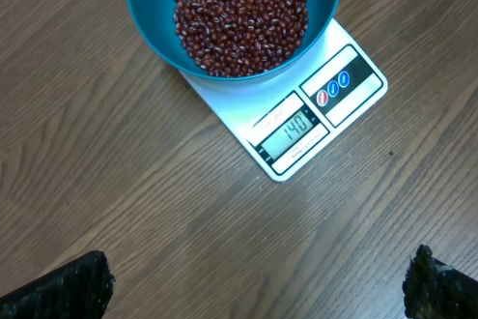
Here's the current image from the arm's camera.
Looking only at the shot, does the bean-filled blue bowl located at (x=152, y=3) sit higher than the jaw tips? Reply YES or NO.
YES
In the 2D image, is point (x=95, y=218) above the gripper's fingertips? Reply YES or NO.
YES
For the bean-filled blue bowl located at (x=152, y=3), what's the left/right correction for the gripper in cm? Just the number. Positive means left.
10
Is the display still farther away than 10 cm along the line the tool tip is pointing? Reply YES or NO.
YES
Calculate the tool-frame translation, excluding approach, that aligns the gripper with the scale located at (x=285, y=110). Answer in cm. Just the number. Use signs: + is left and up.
[-2, -2]
